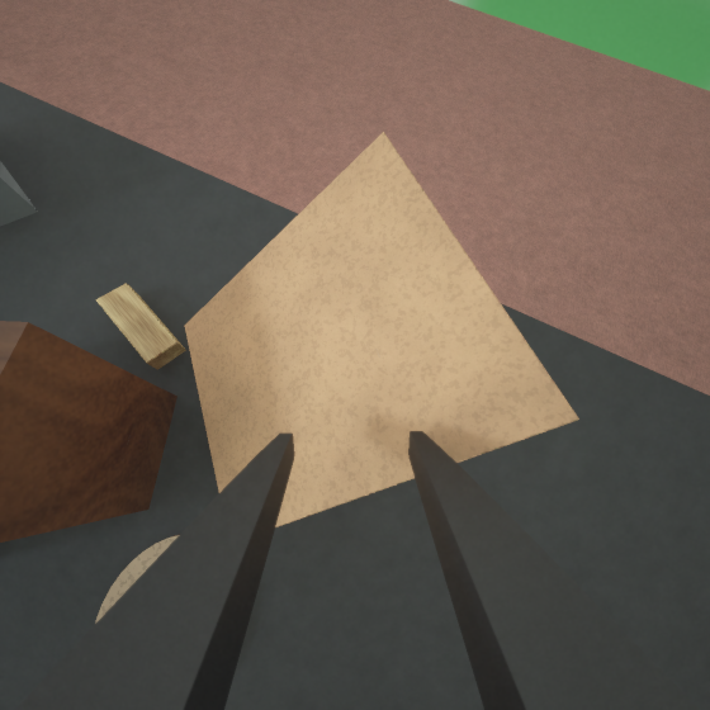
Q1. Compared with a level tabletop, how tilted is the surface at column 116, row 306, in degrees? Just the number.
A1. 0

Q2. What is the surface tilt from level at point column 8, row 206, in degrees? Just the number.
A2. 90

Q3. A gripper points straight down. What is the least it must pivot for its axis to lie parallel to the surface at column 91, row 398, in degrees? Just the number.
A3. 0

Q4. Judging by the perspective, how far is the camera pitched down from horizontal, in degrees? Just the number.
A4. 66

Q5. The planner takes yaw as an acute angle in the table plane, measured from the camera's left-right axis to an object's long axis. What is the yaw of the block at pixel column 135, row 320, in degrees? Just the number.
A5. 45

